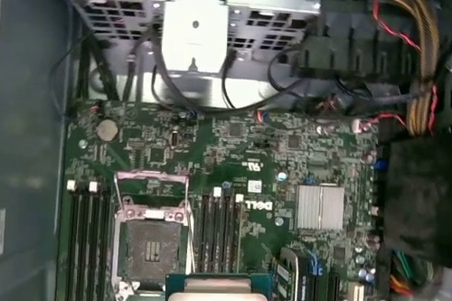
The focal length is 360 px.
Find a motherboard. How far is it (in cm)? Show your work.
Position in the image: (173, 192)
Endpoints: (61, 221), (375, 239)
Span in pixels = sqrt((375 - 61)**2 + (239 - 221)**2) = 315 px
Physical span ~ 30.5 cm
Depth = focal length * physical span / span in pixels = 360 * 30.5 / 315 = 34.9 cm
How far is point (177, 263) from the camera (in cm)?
34.4
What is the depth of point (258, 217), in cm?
35.0
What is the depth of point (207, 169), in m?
0.35
